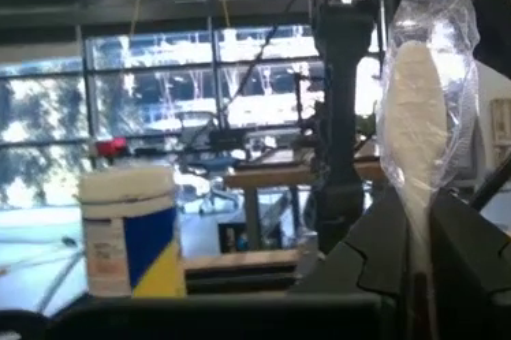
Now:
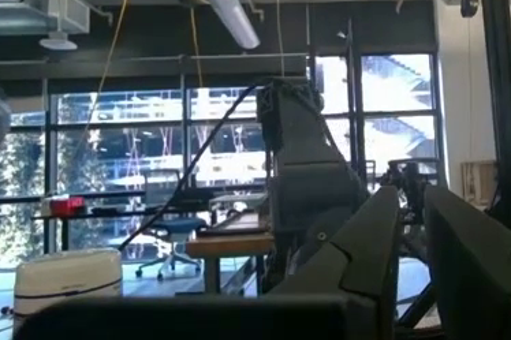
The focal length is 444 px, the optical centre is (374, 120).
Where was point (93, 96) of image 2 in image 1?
[125, 42]
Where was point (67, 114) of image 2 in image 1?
[102, 61]
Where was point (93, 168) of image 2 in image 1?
[131, 113]
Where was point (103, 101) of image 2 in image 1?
[134, 47]
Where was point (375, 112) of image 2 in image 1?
hidden
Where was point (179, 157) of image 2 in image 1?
[211, 100]
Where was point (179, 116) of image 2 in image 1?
[209, 60]
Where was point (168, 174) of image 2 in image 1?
[202, 116]
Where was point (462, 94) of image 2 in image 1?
hidden
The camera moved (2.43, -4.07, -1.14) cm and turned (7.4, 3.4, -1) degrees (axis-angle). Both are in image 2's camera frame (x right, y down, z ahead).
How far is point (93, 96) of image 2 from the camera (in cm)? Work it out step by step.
In image 1: (125, 42)
Lens distortion: small
Corrected for the turn = (125, 42) rotated by (-7.4, -3.4, 1) degrees = (94, 94)
Shift in y = 94 - 96 = -2 px, too small to triangulate
Estimated depth ≈ 439.3 cm
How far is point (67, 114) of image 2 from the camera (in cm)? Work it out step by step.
In image 1: (102, 61)
Lens distortion: small
Corrected for the turn = (102, 61) rotated by (-7.4, -3.4, 1) degrees = (68, 112)
Shift in y = 112 - 114 = -2 px, too small to triangulate
Estimated depth ≈ 434.5 cm
